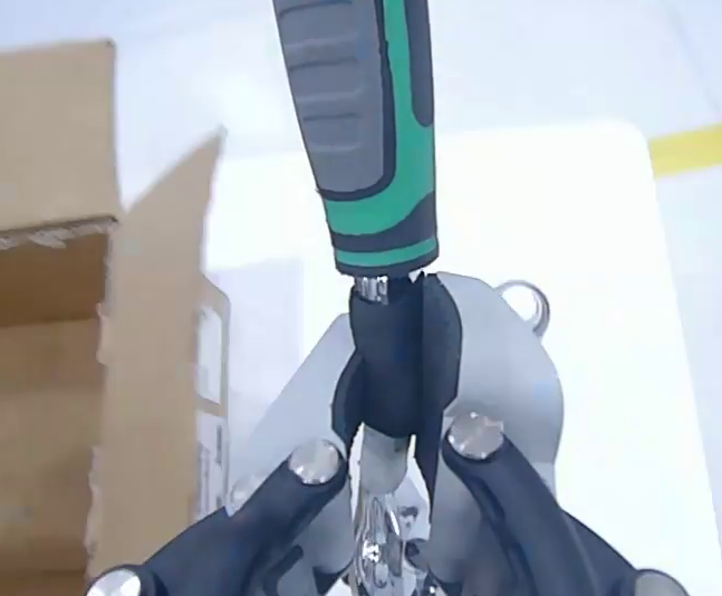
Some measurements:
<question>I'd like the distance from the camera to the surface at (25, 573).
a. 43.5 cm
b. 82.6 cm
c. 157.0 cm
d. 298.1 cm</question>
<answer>a</answer>
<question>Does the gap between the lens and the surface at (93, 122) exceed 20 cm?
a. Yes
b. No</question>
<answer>a</answer>
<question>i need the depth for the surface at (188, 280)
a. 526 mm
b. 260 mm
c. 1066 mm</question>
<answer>b</answer>
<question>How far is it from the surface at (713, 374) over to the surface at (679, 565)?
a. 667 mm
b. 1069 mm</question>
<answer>a</answer>
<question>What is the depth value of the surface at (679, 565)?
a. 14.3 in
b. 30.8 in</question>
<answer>a</answer>
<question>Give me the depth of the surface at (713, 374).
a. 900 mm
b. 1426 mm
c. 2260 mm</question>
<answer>a</answer>
